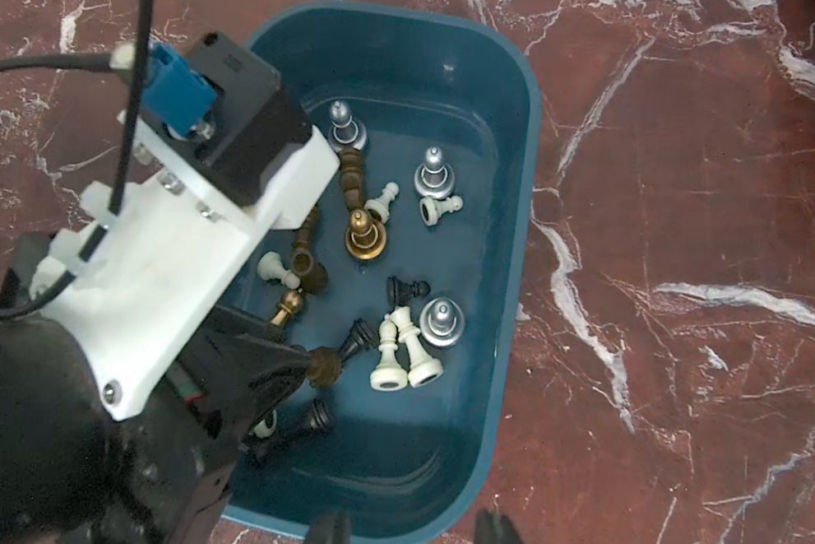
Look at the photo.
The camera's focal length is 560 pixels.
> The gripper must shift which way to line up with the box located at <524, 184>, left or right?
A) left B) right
B
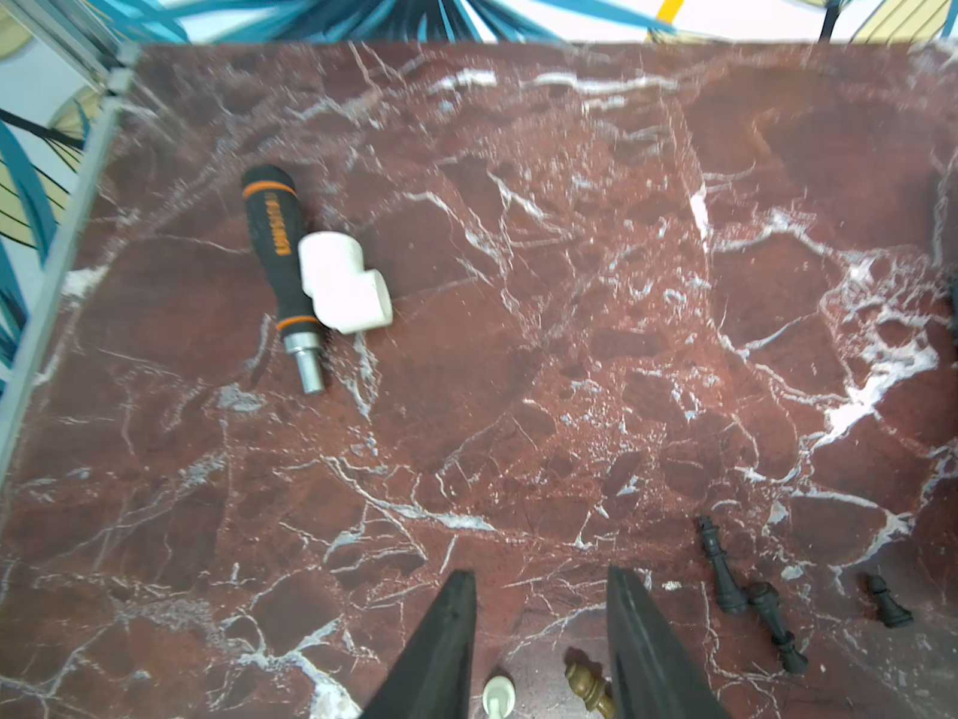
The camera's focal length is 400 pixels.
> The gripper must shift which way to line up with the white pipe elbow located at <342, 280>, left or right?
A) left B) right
A
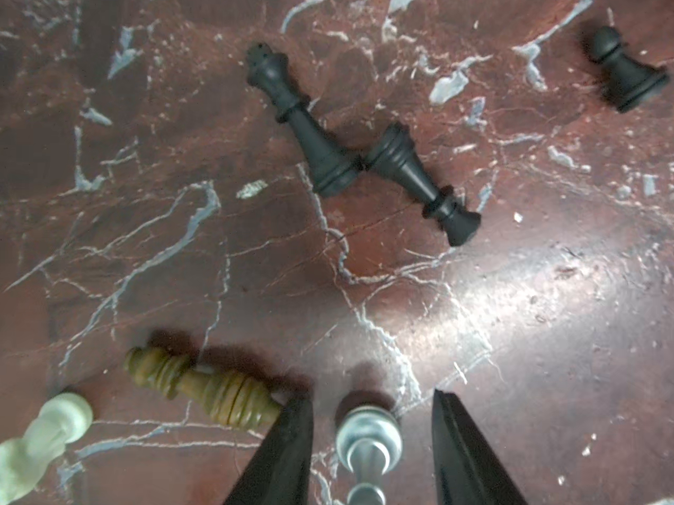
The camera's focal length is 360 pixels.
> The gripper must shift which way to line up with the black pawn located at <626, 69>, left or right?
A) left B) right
B
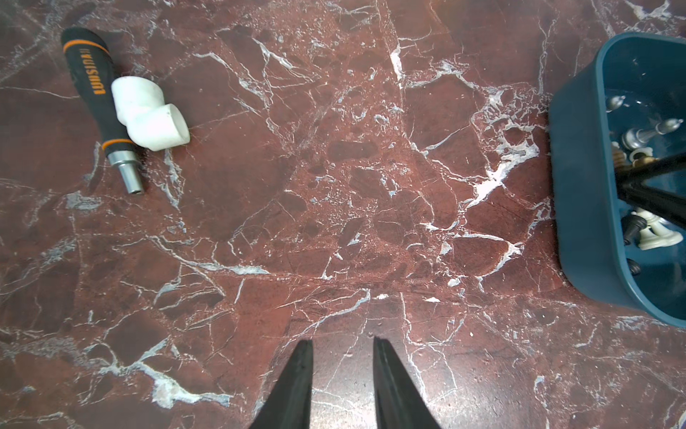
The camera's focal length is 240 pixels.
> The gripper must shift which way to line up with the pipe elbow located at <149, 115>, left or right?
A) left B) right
A
